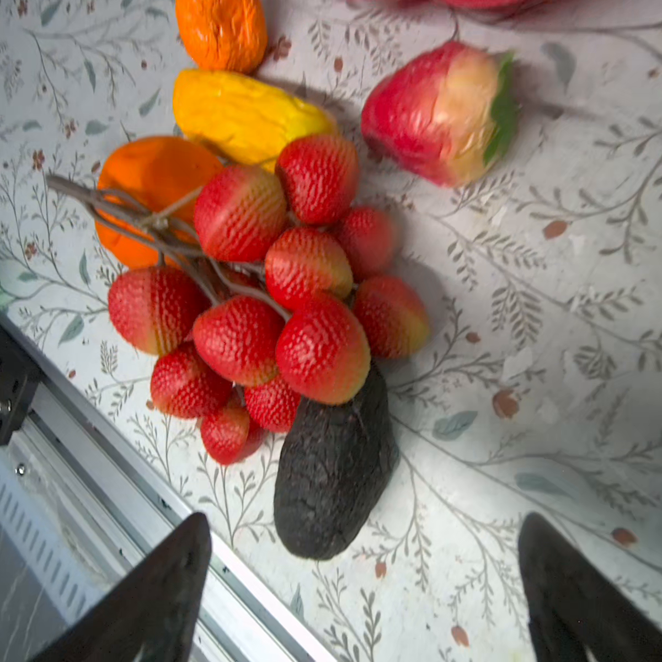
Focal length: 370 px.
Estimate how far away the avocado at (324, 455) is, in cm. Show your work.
Real size ~ 4.9 cm
Endpoints: (285, 440), (388, 481)
Apparent size = sqrt((388 - 285)**2 + (481 - 440)**2) = 111 px
Distance from the camera = focal length * real size / apparent size = 370 * 4.9 / 111 = 16.3 cm
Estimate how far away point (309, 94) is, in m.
0.233
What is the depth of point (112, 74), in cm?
30.5
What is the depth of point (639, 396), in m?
0.156
